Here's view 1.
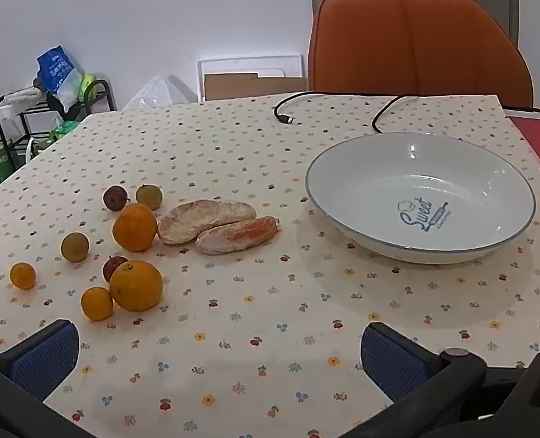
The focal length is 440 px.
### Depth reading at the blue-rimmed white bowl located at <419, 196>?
From the lens, the blue-rimmed white bowl located at <419, 196> is about 410 mm away.

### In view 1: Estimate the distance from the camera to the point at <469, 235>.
The point at <469, 235> is at a depth of 353 mm.

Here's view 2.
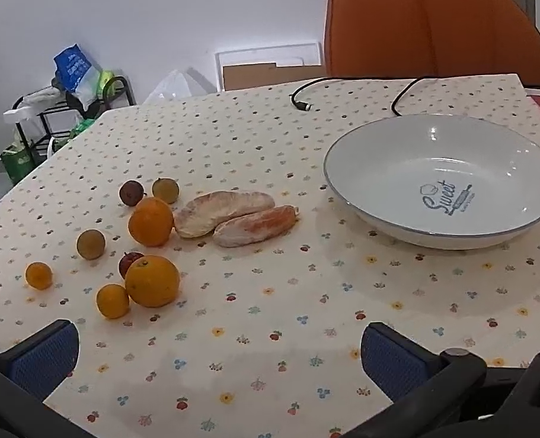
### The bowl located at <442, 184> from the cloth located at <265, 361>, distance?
The vector from the bowl located at <442, 184> to the cloth located at <265, 361> has a length of 236 mm.

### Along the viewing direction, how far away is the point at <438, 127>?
The point at <438, 127> sits 424 mm from the camera.

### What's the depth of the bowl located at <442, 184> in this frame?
From where the picture was taken, the bowl located at <442, 184> is about 386 mm away.

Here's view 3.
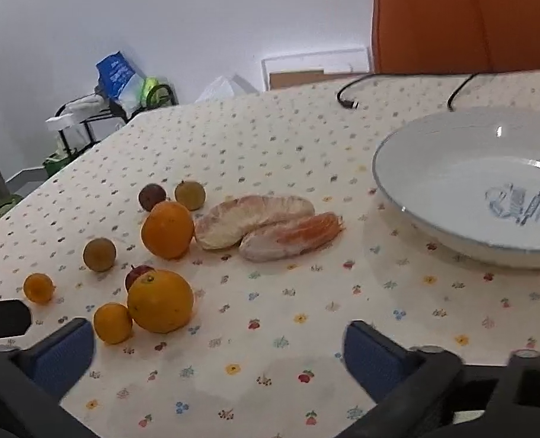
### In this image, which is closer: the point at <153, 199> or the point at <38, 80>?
Between the point at <153, 199> and the point at <38, 80>, the lens is nearest to the point at <153, 199>.

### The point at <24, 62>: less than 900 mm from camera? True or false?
False.

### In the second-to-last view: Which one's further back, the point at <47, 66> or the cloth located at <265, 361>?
Of the point at <47, 66> and the cloth located at <265, 361>, the one sitting further away is the point at <47, 66>.

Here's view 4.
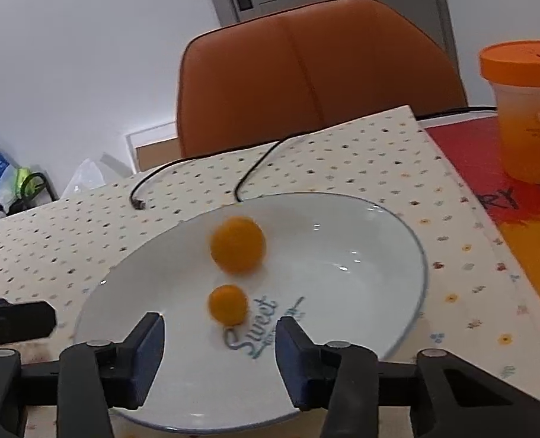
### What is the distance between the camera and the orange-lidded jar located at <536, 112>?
The orange-lidded jar located at <536, 112> appears at a camera distance of 299 mm.

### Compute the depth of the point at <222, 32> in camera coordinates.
In camera coordinates, the point at <222, 32> has a depth of 673 mm.

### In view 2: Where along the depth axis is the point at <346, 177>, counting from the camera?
The estimated depth of the point at <346, 177> from the camera is 381 mm.

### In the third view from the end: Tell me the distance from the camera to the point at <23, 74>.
The z-distance from the camera to the point at <23, 74> is 2083 mm.

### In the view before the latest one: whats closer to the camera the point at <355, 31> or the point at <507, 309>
Of the point at <507, 309> and the point at <355, 31>, the one nearer the lens is the point at <507, 309>.

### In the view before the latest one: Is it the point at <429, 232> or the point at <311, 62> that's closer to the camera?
Comparing the point at <429, 232> with the point at <311, 62>, the nearer to the camera is the point at <429, 232>.

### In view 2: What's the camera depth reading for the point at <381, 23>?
The depth at the point at <381, 23> is 718 mm.

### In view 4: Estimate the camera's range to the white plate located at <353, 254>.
Seen from the camera, the white plate located at <353, 254> lies at a depth of 284 mm.

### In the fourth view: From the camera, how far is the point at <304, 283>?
The depth at the point at <304, 283> is 288 mm.

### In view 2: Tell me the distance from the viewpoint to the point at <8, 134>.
From where the picture was taken, the point at <8, 134> is about 2344 mm away.

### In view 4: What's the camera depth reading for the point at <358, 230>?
Relative to the camera, the point at <358, 230> sits at a depth of 287 mm.

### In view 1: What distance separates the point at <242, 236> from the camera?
The depth at the point at <242, 236> is 362 mm.

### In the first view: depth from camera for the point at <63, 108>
From where the picture was taken, the point at <63, 108> is about 1891 mm away.

